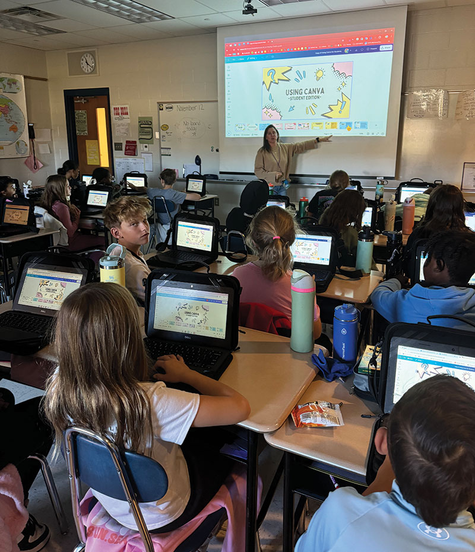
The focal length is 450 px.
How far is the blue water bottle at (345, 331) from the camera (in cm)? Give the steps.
Endpoints: (347, 303), (344, 361)
Real span ≈ 19.9 cm
Apparent span = √((347 - 344)² + (361 - 303)²) = 58 px
Depth = focal length × real span / apparent span = 450 × 19.9 / 58 = 154.4 cm
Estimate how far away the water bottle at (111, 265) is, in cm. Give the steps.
Endpoints: (114, 243), (113, 283)
Real span ≈ 15.9 cm
Apparent span = √((114 - 113)² + (283 - 243)²) = 40 px
Depth = focal length × real span / apparent span = 450 × 15.9 / 40 = 178.9 cm
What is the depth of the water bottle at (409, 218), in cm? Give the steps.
Endpoints: (409, 198), (407, 235)
Real span ≈ 32.8 cm
Apparent span = √((409 - 407)² + (235 - 198)²) = 37 px
Depth = focal length × real span / apparent span = 450 × 32.8 / 37 = 398.9 cm
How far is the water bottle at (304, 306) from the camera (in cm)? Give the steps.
Endpoints: (303, 270), (302, 353)
Real span ≈ 29.6 cm
Apparent span = √((303 - 302)² + (353 - 270)²) = 83 px
Depth = focal length × real span / apparent span = 450 × 29.6 / 83 = 160.5 cm
